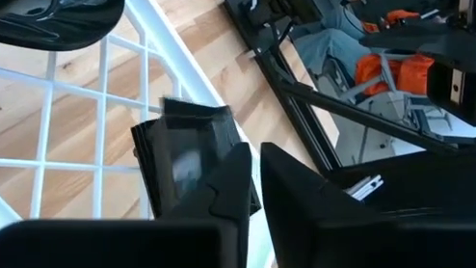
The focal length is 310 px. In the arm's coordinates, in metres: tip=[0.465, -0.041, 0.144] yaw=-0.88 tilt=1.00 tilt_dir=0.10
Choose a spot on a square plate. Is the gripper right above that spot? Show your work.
Square plate: pixel (193, 148)
Where the gripper would land: (183, 178)
Gap right in the image ≈ 0.006 m
Gap up in the image ≈ 0.015 m
Image right, in the arm's axes = (cos(yaw), sin(yaw)) = (cos(-0.88), sin(-0.88)) = (0.637, -0.771)
Image up, in the arm's axes = (-sin(yaw), cos(yaw)) = (0.771, 0.637)
Move = gap right × image right + gap up × image up = 0.006 × (0.637, -0.771) + 0.015 × (0.771, 0.637) = (0.015, 0.005) m
New position = tip + move = (0.465, -0.041) + (0.015, 0.005) = (0.480, -0.036) m
Distance to move = √(0.015² + 0.005²) = 0.016 m
Lined up (within 0.02 m)? 0.016 < 0.02, so yes
